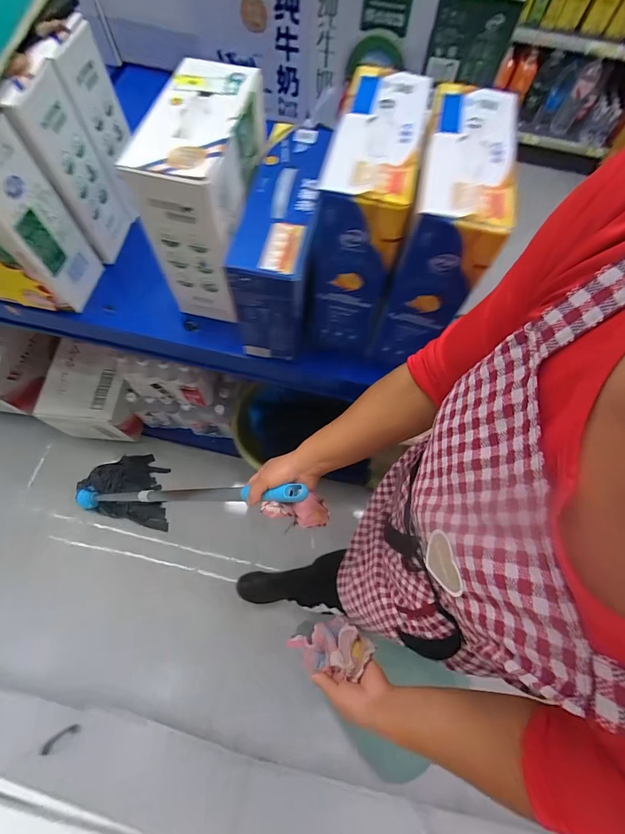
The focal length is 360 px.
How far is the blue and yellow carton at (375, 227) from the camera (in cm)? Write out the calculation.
Edges: (388, 70), (338, 351)
Real span ≈ 46.3 cm
Span in pixels = √((388 − 338)² + (351 − 70)²) = 285 px
Distance = focal length × real span / span in pixels = 360 × 46.3 / 285 = 58.5 cm
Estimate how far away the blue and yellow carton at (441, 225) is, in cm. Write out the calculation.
Edges: (471, 86), (400, 363)
Real span ≈ 45.4 cm
Span in pixels = √((471 − 400)² + (363 − 86)²) = 286 px
Distance = focal length × real span / span in pixels = 360 × 45.4 / 286 = 57.1 cm
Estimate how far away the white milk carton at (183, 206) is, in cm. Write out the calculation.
Edges: (227, 63), (186, 314)
Real span ≈ 43.8 cm
Span in pixels = √((227 − 186)² + (314 − 63)²) = 254 px
Distance = focal length × real span / span in pixels = 360 × 43.8 / 254 = 62.1 cm
